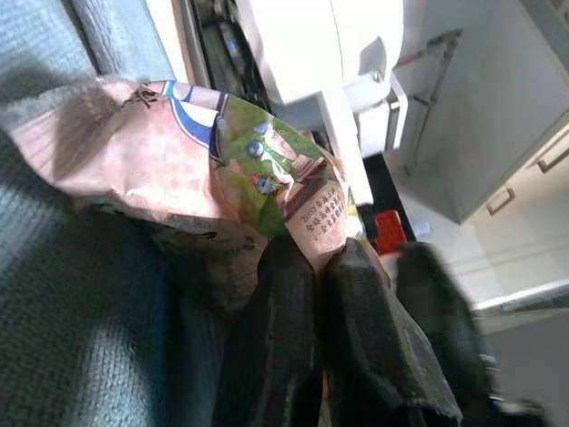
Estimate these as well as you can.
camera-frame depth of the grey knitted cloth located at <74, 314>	2.7 inches
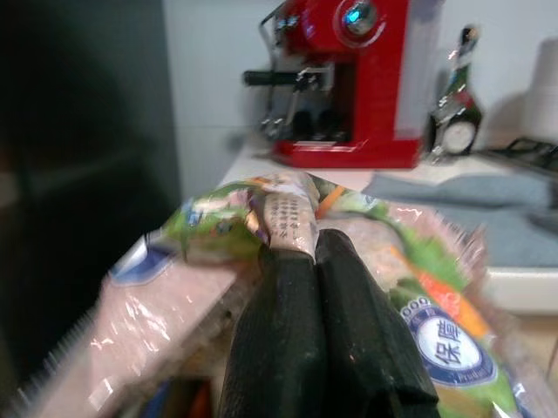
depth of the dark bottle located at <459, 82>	25.3 inches
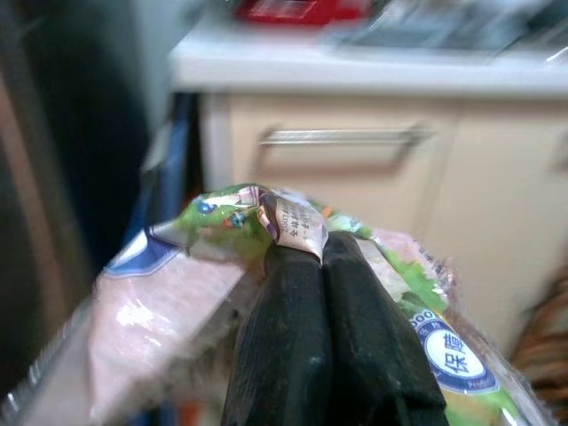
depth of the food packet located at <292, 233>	3.4 inches
